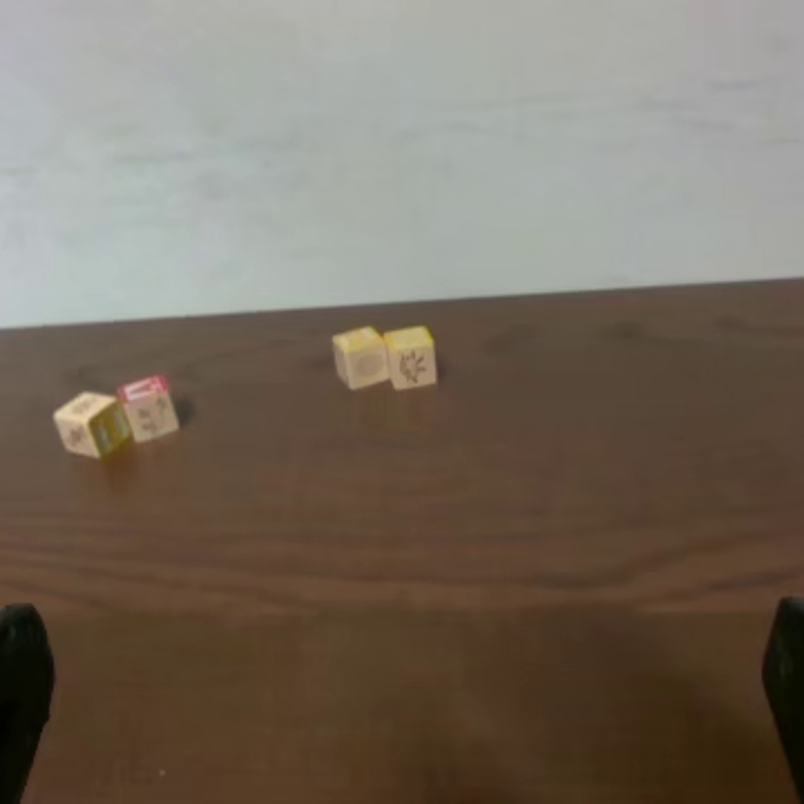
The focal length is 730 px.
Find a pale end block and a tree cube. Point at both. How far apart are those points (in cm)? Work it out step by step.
Pale end block: pixel (407, 342), depth ≈ 47.9 cm
Tree cube: pixel (90, 420), depth ≈ 44.1 cm
Offset in the image plane ≈ 20.1 cm
Depth offset = 47.9 - 44.1 = 3.8 cm
Straight-line distance = √(offset in the image plane² + depth offset²) = √(20.1² + 3.8²) = 20.5 cm
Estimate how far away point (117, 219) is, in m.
0.602
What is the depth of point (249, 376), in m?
0.530
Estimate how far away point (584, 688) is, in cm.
27.7
